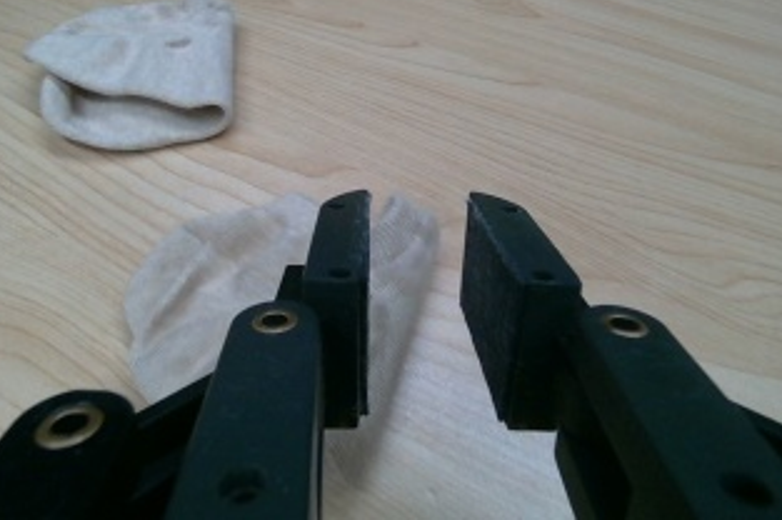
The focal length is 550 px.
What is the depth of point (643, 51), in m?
0.28
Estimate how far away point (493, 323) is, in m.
0.09
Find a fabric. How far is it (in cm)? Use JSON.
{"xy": [138, 61], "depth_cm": 23.1}
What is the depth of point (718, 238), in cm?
20.5
